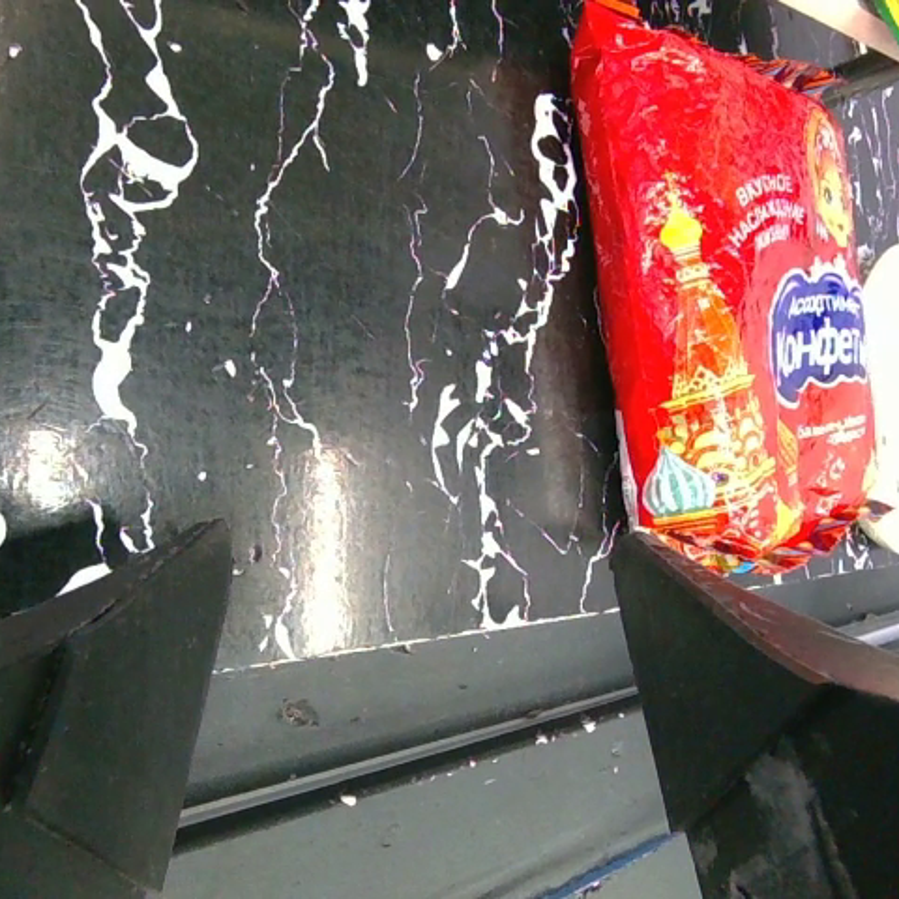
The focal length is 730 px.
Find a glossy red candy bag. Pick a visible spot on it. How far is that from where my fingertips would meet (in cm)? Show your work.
Where the fingertips would meet: at (425, 551), depth ≈ 14.9 cm
Glossy red candy bag: at (718, 178), depth ≈ 27.1 cm
Ahead = object depth − fingertip depth = 27.1 − 14.9 = 12.2 cm
Right of the fingertips ≈ 10.8 cm
Down from the fingertips ≈ -12.3 cm
Straight-line distance = √(ahead² + right² + down²) = √(12.2² + 10.8² + (-12.3)²) = 20.4 cm
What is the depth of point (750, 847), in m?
0.090
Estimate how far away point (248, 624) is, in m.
0.198
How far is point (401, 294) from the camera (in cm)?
23.3
